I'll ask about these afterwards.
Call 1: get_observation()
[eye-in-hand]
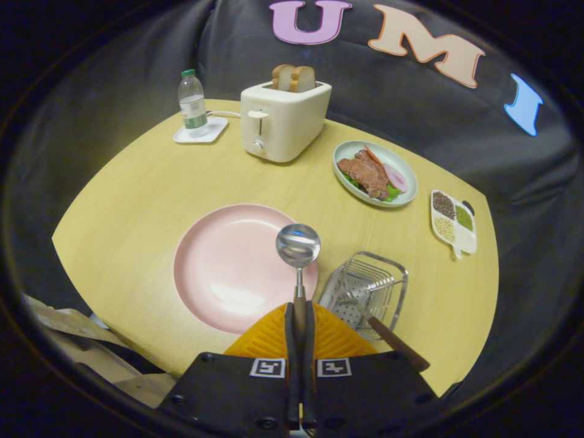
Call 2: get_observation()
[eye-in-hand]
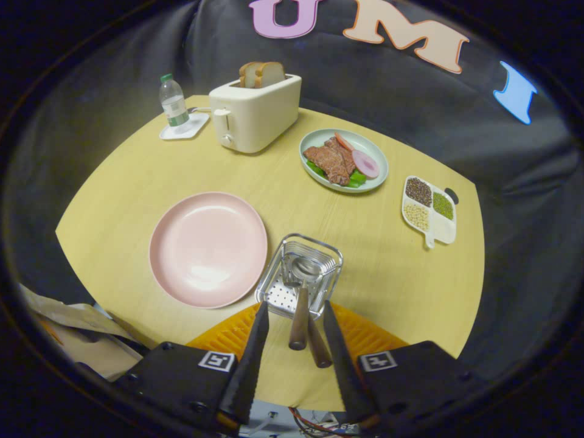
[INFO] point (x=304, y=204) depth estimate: 0.363 meters
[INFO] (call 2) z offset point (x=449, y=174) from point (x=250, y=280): 0.172 meters
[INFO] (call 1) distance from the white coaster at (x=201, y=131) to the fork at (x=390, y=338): 0.582 meters
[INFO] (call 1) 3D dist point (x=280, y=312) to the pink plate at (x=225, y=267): 0.176 meters
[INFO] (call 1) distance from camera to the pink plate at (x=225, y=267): 0.275 meters
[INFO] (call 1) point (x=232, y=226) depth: 0.308 meters
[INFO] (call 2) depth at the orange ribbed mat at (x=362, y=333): 0.089 meters
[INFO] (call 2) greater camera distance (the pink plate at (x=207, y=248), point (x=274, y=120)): point (x=274, y=120)
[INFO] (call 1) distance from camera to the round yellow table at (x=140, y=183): 0.356 meters
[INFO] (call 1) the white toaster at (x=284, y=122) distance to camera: 0.303 meters
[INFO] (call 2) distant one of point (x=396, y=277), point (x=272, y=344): point (x=396, y=277)
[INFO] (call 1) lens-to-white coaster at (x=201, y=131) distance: 0.433 meters
